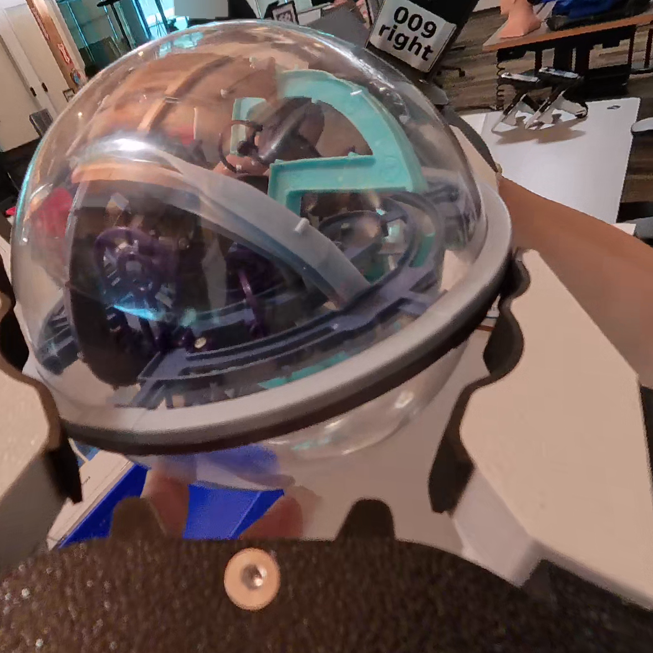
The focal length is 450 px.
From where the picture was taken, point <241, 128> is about 4.3 in away.
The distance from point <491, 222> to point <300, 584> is 4.1 in.
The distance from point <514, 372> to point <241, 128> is 3.3 in.
